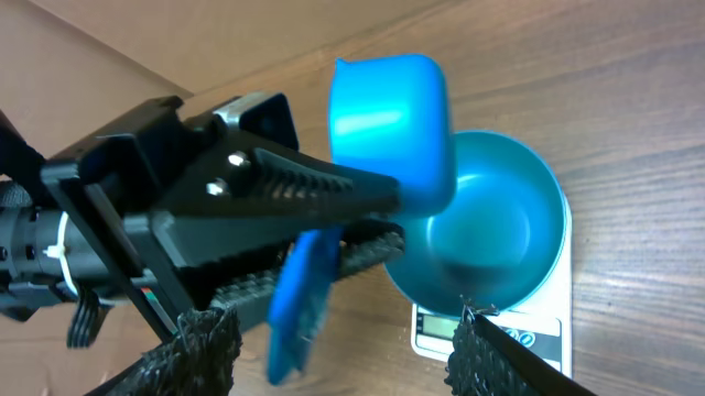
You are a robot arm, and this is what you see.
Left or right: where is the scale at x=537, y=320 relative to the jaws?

Should be right.

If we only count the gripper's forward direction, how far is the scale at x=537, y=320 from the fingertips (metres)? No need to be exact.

Looks like 0.18 m.

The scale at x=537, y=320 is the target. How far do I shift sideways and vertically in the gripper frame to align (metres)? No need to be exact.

In the gripper frame, pointing the fingers straight at the scale at x=537, y=320 calls for a shift of 0.17 m to the right and 0.17 m down.

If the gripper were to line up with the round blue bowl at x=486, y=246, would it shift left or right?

I'd say right.

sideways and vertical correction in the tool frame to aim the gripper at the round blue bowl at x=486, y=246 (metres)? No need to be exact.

The gripper should go 0.14 m to the right and 0.12 m down.

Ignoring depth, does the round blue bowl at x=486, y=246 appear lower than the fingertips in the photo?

No.

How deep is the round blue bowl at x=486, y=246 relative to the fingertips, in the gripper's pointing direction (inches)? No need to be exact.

Around 9 in to go.

